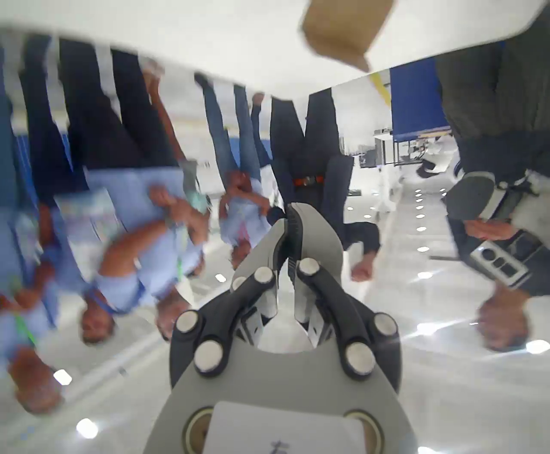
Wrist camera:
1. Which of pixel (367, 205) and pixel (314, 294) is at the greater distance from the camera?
Pixel (367, 205)
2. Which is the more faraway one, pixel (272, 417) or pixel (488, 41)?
Pixel (488, 41)
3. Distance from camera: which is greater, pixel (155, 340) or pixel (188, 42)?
Pixel (155, 340)
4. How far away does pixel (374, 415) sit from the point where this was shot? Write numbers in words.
Five centimetres
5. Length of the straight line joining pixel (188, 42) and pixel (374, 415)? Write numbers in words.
Forty-six centimetres
